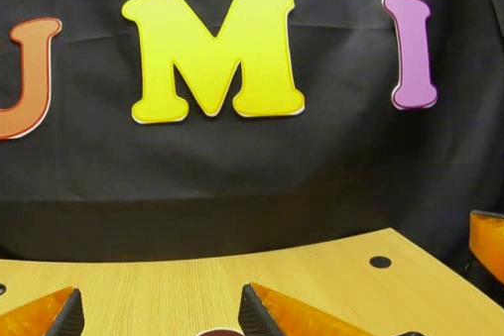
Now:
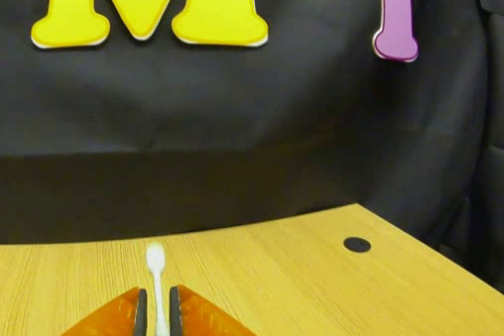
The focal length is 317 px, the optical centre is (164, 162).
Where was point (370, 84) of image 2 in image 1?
[394, 131]
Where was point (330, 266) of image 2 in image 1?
[355, 279]
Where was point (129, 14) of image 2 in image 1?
[201, 96]
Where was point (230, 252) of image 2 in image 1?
[279, 268]
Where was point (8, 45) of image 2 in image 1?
[113, 119]
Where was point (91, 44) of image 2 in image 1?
[176, 120]
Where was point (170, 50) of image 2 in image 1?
[232, 121]
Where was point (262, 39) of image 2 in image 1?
[300, 108]
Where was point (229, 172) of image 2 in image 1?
[280, 209]
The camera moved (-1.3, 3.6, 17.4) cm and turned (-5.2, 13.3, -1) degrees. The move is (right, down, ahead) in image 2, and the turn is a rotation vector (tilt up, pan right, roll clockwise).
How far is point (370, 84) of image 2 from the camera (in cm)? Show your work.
Match in image 1: (394, 131)
Lens distortion: too large to triangulate
Estimated depth ≈ 45.9 cm
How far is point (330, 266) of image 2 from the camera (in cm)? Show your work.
Match in image 1: (355, 279)
Lens distortion: too large to triangulate
Estimated depth ≈ 38.0 cm
